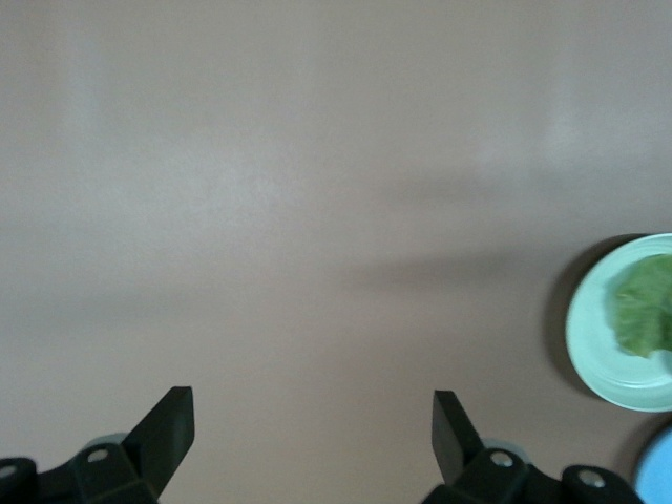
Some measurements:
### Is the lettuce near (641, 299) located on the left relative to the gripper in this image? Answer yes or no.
No.

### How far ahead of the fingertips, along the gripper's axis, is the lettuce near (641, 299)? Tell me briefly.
Estimated 27.9cm.

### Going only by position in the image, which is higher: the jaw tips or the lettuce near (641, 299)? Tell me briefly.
The lettuce near (641, 299) is higher in the image.

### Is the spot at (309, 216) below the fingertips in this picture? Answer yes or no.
No.

